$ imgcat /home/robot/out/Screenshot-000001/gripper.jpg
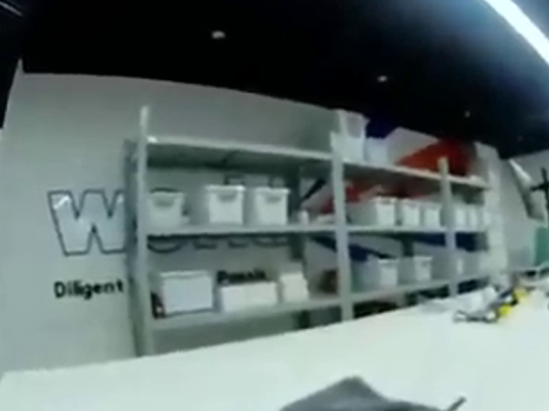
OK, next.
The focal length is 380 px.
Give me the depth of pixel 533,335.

roughly 2.7 feet

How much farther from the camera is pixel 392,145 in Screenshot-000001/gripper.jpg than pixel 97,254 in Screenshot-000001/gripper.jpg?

roughly 6.1 feet

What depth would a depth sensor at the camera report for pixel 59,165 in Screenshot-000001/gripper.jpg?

roughly 8.1 feet

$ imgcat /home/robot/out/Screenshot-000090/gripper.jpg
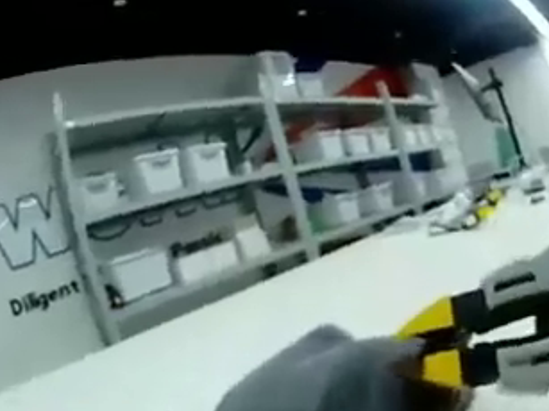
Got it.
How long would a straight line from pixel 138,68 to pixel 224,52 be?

roughly 2.9 feet

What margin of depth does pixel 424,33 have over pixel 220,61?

roughly 2.7 feet

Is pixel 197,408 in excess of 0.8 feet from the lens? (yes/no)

yes

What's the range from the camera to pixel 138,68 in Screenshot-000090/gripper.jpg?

roughly 9.5 feet

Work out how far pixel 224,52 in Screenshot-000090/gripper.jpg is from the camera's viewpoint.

roughly 11.2 feet

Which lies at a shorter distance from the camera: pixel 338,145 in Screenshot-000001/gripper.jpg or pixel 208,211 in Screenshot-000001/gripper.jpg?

pixel 208,211 in Screenshot-000001/gripper.jpg

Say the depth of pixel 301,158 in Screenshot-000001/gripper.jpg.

roughly 9.5 feet

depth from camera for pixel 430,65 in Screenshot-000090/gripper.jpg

roughly 17.5 feet

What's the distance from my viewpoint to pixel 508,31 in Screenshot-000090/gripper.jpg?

roughly 14.8 feet

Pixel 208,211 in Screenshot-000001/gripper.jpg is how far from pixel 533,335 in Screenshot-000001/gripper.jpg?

roughly 6.3 feet

